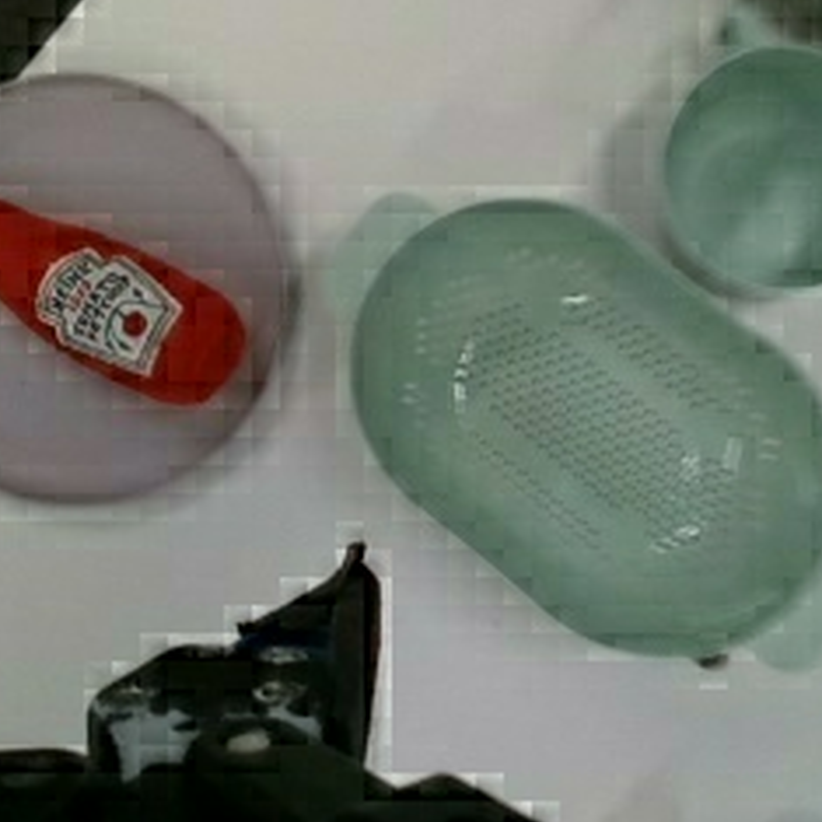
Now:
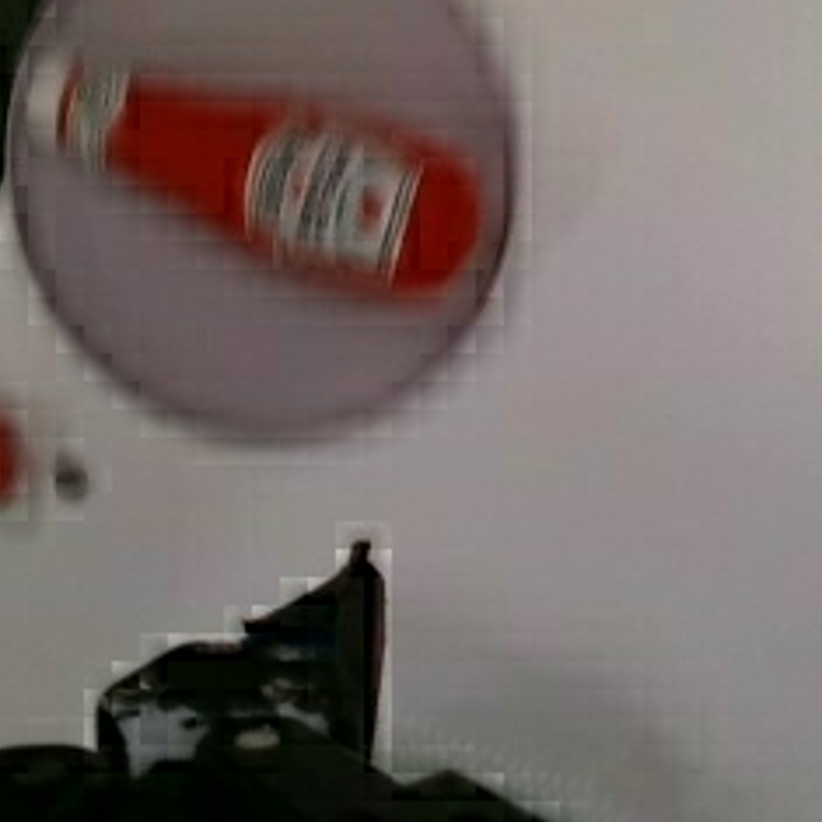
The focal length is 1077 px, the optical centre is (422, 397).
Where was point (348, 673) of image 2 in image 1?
on the gripper
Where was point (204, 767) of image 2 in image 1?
on the gripper
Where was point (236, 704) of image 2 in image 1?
on the gripper
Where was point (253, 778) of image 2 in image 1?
on the gripper
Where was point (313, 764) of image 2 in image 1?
on the gripper
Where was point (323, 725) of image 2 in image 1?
on the gripper
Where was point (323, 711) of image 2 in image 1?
on the gripper
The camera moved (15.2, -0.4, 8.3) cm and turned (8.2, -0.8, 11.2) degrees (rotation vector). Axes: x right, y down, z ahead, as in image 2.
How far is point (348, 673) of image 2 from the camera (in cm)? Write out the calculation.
Same point in image 1: it moves with the camera, so can't triangulate
Depth by eye ≈ 11.9 cm
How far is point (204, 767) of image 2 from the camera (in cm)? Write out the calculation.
Same point in image 1: it moves with the camera, so can't triangulate
Depth by eye ≈ 10.2 cm
